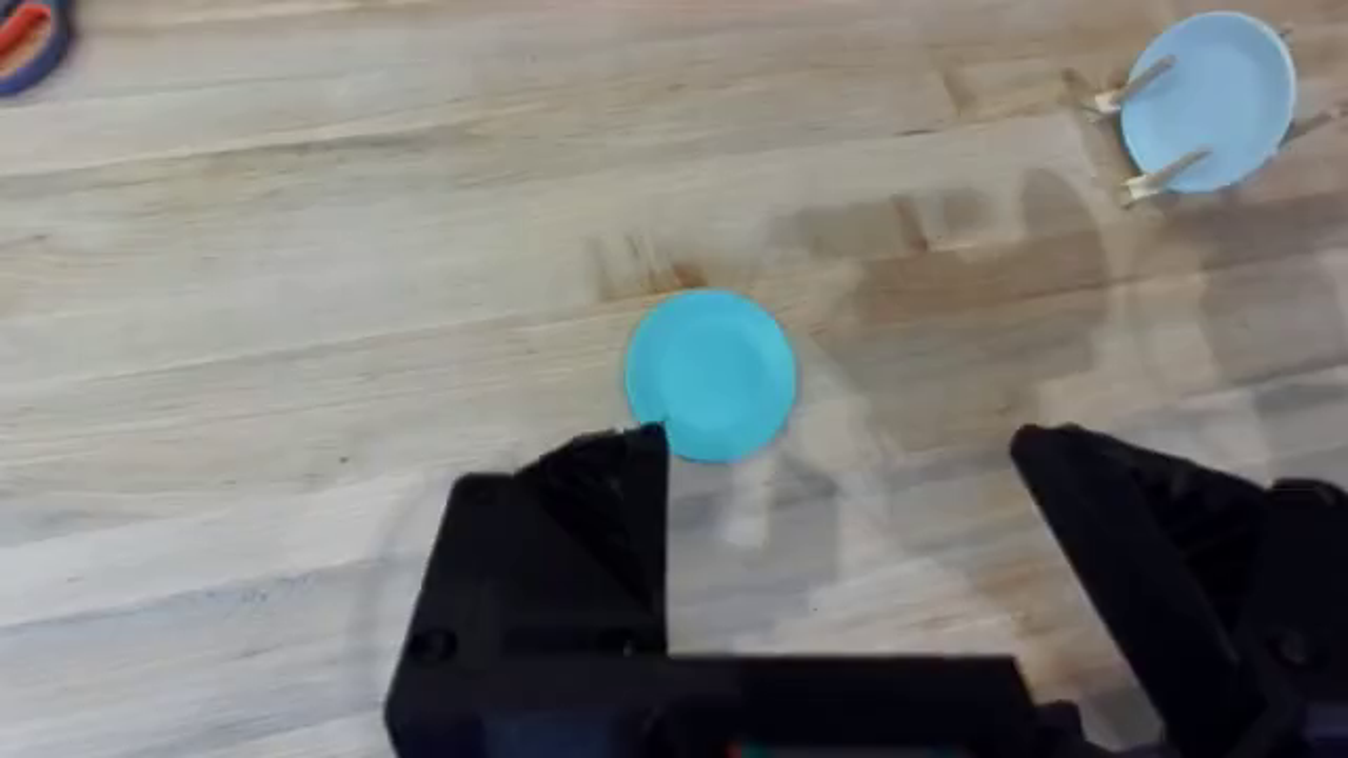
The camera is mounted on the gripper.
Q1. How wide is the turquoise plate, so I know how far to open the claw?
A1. about 11.5 centimeters

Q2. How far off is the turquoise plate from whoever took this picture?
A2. about 51.2 centimeters

